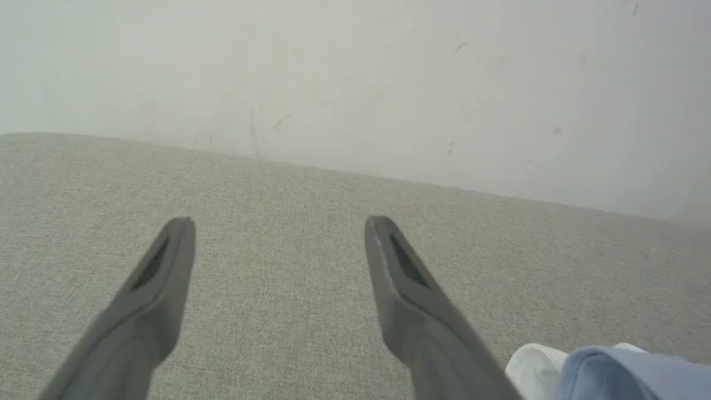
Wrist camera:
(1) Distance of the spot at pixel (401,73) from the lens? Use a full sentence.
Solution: From where the picture was taken, the spot at pixel (401,73) is about 55 cm away.
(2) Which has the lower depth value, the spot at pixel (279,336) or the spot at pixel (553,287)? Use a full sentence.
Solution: Of the spot at pixel (279,336) and the spot at pixel (553,287), the one in front from the camera's view is the spot at pixel (279,336).
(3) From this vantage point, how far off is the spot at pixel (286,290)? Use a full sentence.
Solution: The distance between the camera and the spot at pixel (286,290) comes out to 27 cm.
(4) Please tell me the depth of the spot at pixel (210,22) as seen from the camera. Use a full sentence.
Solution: The distance from the camera to the spot at pixel (210,22) is 51 cm.
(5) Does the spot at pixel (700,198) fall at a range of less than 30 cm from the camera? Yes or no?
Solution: No
